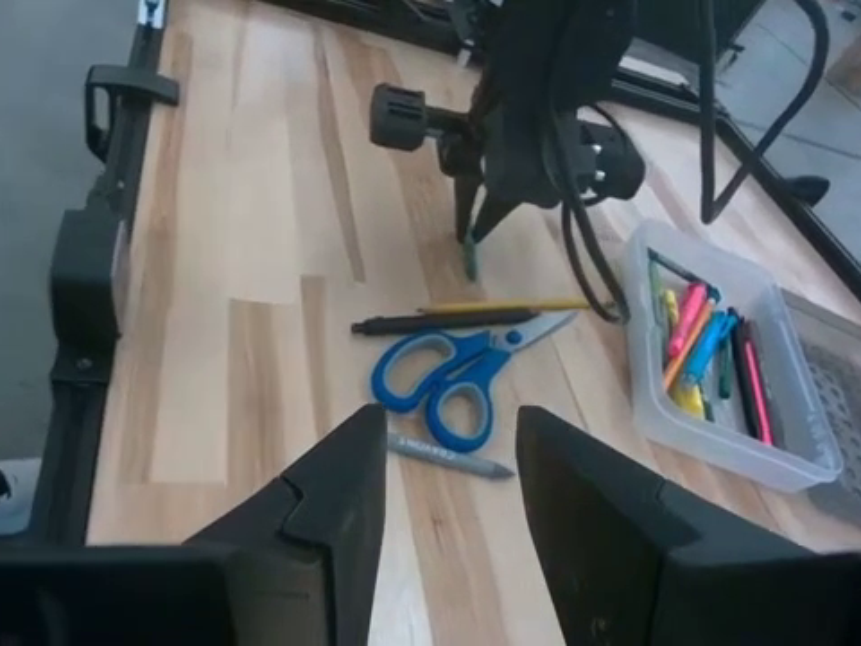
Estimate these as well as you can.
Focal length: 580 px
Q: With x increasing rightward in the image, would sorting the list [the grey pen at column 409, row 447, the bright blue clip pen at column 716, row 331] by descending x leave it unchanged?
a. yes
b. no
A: b
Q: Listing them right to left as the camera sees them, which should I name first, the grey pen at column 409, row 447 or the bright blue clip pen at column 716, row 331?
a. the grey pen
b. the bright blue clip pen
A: b
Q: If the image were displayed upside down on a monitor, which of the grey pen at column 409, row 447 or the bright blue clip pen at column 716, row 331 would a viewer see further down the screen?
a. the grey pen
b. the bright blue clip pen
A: b
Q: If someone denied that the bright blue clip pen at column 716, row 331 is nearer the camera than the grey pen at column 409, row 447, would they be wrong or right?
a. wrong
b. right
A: b
